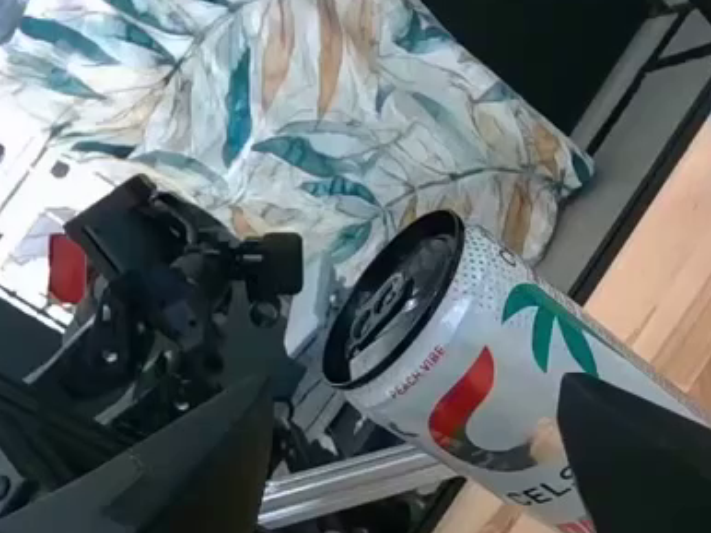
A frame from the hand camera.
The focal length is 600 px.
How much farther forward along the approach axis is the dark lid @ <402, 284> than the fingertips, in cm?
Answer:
4.6
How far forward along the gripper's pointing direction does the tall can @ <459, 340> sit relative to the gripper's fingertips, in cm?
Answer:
2.5
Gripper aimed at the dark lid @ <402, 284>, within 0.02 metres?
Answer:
Yes
